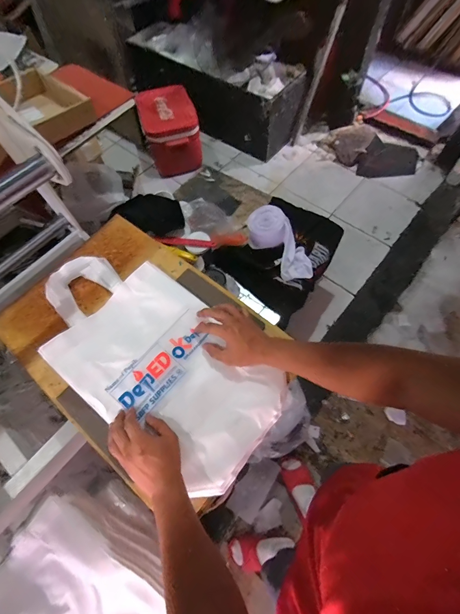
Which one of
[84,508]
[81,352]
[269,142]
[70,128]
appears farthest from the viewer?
[269,142]

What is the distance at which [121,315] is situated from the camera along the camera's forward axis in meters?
0.622

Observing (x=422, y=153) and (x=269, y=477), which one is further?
(x=422, y=153)

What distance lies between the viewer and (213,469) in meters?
0.501

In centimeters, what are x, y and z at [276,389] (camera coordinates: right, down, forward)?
(8.6, 15.4, 54.2)

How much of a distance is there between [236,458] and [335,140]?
2.230 meters

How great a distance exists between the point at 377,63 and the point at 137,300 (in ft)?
8.492

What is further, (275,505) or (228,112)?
(228,112)

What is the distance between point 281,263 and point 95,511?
0.966 meters

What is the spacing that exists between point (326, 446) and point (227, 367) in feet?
3.361

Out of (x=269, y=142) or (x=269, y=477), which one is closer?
(x=269, y=477)

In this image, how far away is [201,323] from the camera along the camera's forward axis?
1.955 feet

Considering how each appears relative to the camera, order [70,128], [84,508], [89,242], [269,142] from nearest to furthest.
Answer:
1. [84,508]
2. [89,242]
3. [70,128]
4. [269,142]

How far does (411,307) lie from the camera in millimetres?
1626

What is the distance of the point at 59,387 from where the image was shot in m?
0.593

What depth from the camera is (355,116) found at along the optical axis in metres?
2.159

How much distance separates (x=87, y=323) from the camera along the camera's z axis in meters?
0.619

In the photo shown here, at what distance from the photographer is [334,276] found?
1.777 m

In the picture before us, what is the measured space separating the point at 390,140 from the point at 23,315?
2442 mm

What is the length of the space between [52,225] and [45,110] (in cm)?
38.6

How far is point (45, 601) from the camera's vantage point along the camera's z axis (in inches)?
23.62

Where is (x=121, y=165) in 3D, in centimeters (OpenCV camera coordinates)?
(-83.1, -108.1, 223.3)

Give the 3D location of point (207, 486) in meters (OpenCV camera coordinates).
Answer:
(-0.038, 0.308, 0.501)
